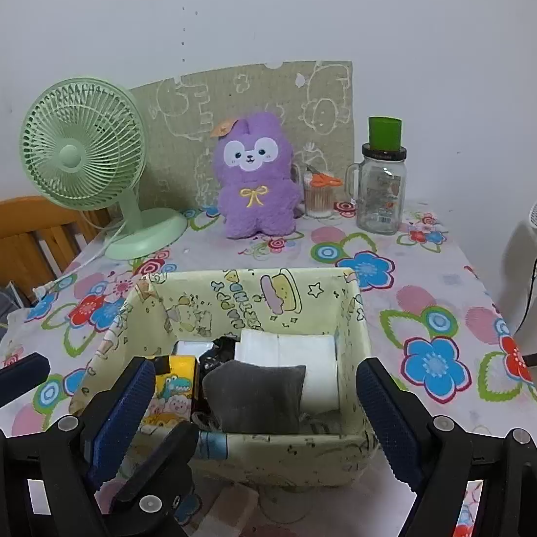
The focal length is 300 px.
Which side edge of the image, right or left, would the green desk fan at (81, 137) reach if pushed sideways along the longest route out? right
Suppose a light puff of air blows the green desk fan at (81, 137) slightly toward the camera's left. Do the green desk fan at (81, 137) and the grey soft pouch at (250, 399) end up further apart or closer together? further apart
Suppose a depth sensor read the grey soft pouch at (250, 399) as exactly as far away as the green desk fan at (81, 137), and the reading for the green desk fan at (81, 137) was accurate. Was the reading for the grey soft pouch at (250, 399) too low or too high? too high
In a depth map from this camera where larger values mean farther, would the grey soft pouch at (250, 399) have a larger value than the purple plush toy at (253, 157)? no
